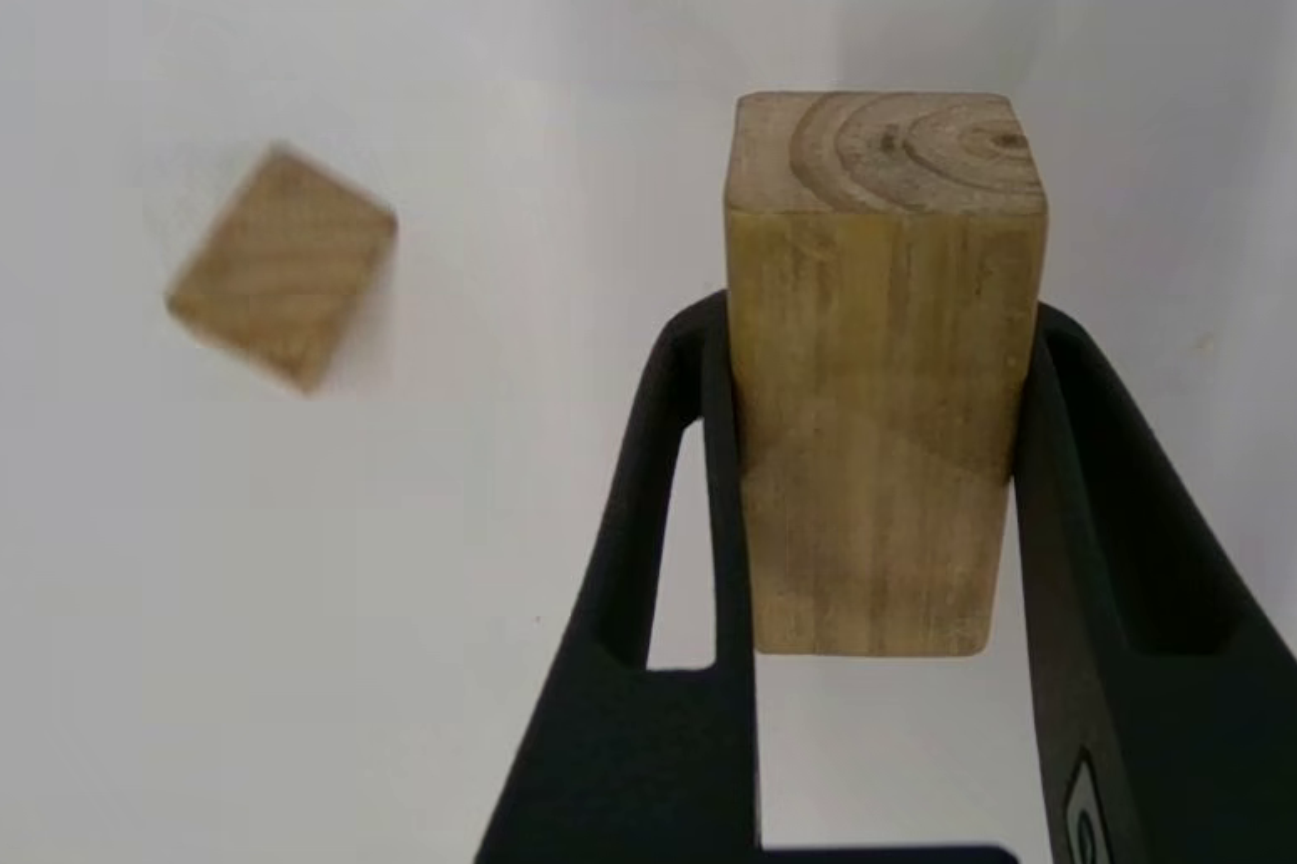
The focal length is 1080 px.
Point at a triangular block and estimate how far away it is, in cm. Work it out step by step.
Location: (281, 267)
Opposite edges: (233, 354), (341, 178)
Size in pixels = sqrt((341 - 233)^2 + (354 - 178)^2) = 206 px
Real size: about 3.6 cm
Distance from the camera = focal length * real size / size in pixels = 1080 * 3.6 / 206 = 18.9 cm
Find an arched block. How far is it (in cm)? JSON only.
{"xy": [884, 380], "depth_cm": 10.9}
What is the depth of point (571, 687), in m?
0.08
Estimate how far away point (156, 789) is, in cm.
29.5
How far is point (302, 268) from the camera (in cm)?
18.9
